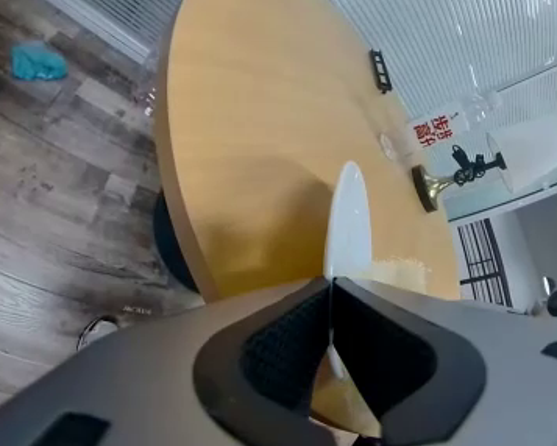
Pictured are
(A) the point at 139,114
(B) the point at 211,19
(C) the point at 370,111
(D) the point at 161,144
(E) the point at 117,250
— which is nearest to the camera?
(D) the point at 161,144

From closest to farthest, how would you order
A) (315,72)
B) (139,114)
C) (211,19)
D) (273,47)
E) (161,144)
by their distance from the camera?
(161,144), (211,19), (273,47), (315,72), (139,114)

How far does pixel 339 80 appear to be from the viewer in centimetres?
32.7

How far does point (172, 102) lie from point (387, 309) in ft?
0.503

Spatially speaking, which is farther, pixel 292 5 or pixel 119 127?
pixel 119 127

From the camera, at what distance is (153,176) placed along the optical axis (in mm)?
810

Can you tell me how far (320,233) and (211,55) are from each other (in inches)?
6.68

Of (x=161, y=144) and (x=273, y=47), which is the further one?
(x=273, y=47)

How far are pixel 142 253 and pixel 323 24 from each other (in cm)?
82.2

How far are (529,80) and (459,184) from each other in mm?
914

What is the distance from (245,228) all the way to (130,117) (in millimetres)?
884

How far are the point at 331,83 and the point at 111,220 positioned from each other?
0.746 meters

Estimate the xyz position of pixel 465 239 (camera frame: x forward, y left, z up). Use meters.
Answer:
(2.466, -2.324, -0.334)

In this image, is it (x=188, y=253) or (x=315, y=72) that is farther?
(x=315, y=72)

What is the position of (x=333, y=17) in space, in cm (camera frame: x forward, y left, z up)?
(42.4, -11.6, 49.8)

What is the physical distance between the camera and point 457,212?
2267 millimetres

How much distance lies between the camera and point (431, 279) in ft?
1.321

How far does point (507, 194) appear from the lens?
1.799 m

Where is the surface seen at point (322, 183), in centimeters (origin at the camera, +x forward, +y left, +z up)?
(22.1, -4.1, 3.7)

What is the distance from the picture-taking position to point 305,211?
0.633 feet

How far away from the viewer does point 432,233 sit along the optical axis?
516 millimetres

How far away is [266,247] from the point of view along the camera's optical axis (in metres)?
0.159

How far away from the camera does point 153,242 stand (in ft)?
2.573
